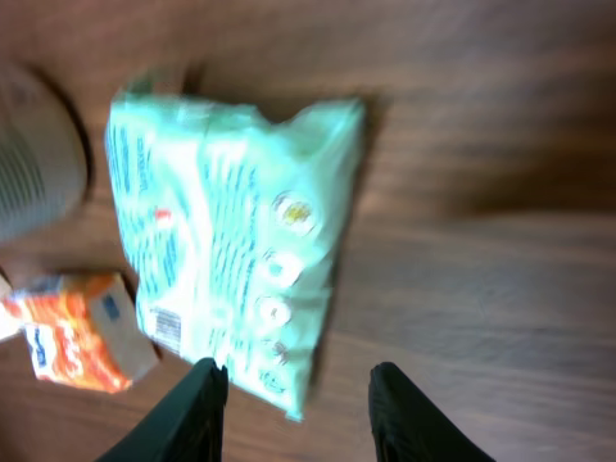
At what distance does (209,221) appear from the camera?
0.399 ft

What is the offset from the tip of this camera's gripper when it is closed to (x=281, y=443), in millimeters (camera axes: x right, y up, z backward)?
(-12, -66, -101)

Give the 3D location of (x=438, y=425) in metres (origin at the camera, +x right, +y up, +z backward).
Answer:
(0.020, -0.030, -0.065)

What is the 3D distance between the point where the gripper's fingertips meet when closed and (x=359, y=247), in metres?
0.051

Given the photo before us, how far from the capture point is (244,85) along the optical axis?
0.421 ft

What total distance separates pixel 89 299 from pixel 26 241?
80mm

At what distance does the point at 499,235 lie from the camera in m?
0.112

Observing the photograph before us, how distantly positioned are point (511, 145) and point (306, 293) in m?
0.069

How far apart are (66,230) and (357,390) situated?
159 millimetres

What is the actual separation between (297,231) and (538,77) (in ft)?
0.223

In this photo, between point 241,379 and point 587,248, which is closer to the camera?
point 587,248

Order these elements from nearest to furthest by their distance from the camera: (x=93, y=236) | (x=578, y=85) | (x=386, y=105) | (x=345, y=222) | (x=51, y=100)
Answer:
(x=578, y=85)
(x=386, y=105)
(x=345, y=222)
(x=51, y=100)
(x=93, y=236)

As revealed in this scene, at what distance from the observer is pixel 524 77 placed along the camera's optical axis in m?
0.095

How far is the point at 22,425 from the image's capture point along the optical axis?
1.183ft

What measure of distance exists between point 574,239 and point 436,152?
0.041m

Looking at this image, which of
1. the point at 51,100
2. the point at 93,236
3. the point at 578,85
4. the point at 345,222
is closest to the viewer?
the point at 578,85

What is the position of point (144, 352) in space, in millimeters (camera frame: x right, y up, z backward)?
(-80, -59, -203)

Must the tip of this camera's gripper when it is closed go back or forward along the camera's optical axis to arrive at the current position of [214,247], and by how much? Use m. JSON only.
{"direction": "forward", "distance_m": 0.031}

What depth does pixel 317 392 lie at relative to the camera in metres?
0.170

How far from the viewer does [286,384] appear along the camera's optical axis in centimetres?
14.3

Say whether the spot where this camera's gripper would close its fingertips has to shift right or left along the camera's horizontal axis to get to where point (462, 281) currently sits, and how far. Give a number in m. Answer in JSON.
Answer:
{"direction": "right", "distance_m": 0.046}

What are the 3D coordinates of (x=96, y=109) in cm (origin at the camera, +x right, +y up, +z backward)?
(-8.3, 4.7, -16.2)

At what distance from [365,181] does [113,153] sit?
77 millimetres

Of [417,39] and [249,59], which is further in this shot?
[249,59]

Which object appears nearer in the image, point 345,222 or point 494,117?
point 494,117

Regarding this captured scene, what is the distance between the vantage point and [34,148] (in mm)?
151

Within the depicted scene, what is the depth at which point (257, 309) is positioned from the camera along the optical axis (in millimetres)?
131
